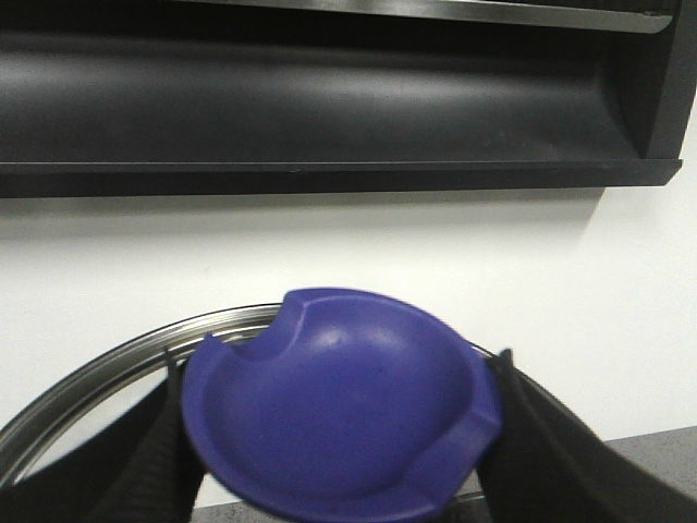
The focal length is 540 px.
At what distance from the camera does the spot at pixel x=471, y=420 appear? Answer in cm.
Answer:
Roughly 10.0 centimeters.
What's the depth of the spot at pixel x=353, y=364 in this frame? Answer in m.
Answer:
It's roughly 0.117 meters from the lens.
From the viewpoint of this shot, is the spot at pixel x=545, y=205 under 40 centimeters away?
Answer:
no
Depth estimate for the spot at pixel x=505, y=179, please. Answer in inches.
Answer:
Maybe 16.1 inches.
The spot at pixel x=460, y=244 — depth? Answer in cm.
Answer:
I'd estimate 48.6 centimeters.
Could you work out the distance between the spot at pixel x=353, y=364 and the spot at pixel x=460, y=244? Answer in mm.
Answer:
They're about 383 millimeters apart.
